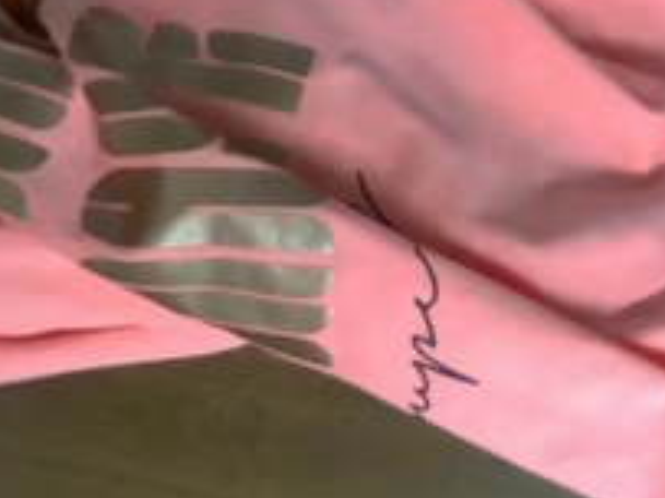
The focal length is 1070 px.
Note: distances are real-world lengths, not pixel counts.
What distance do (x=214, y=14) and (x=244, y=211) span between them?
0.07 m

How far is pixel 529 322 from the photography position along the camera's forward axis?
264 millimetres

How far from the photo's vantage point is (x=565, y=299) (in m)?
0.29

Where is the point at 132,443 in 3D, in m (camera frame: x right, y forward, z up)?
(-0.060, 0.316, -0.059)

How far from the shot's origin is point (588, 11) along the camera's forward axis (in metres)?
0.31

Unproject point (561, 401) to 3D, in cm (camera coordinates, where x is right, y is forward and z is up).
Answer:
(5.8, 26.8, -3.9)

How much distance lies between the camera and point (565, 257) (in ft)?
0.94

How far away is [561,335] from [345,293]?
55 millimetres

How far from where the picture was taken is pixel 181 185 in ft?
0.85

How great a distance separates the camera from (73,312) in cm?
27.9

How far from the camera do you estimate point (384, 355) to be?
26.7cm

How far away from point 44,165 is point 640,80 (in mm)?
165

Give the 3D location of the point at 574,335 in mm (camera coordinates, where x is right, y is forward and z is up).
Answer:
(61, 266, -22)

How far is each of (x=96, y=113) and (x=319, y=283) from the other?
70 millimetres

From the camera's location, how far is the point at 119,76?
0.28 meters

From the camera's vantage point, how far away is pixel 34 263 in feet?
0.89
